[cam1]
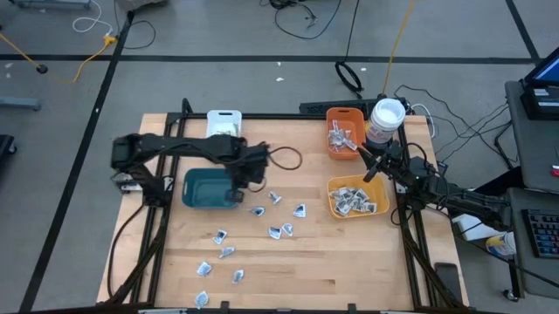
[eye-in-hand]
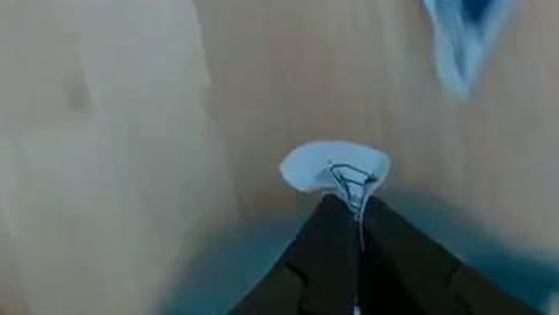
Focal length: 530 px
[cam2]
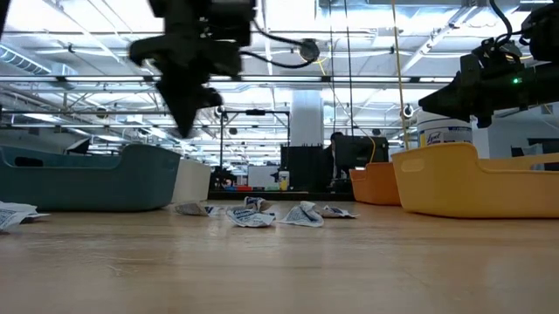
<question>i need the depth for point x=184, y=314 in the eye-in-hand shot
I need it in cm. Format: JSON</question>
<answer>{"answer_cm": 22.5}</answer>
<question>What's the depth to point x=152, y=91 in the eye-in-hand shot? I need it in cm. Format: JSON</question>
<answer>{"answer_cm": 20.2}</answer>
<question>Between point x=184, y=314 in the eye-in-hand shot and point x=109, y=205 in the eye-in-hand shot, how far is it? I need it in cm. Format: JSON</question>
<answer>{"answer_cm": 5.5}</answer>
